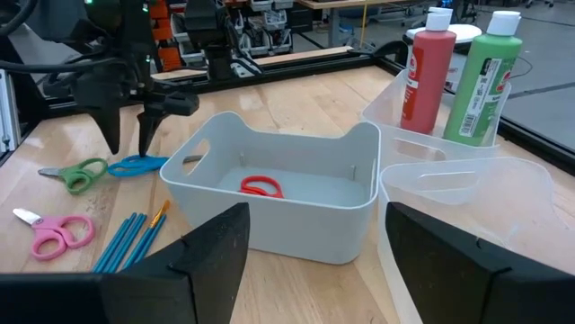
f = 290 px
Still short of the bottle at pixel (x=496, y=48) after the jaws advance 53 cm straight ahead?

no

Exercise: find the lateral displacement from the fingertips to the bottle at pixel (x=496, y=48). [cm] Round it. Tell me briefly.

Close to 22 cm to the right.

Up or down, in the image from the gripper's camera, to point the fingers at the bottle at pixel (x=496, y=48)? Answer in a sentence.

Move up in the image.

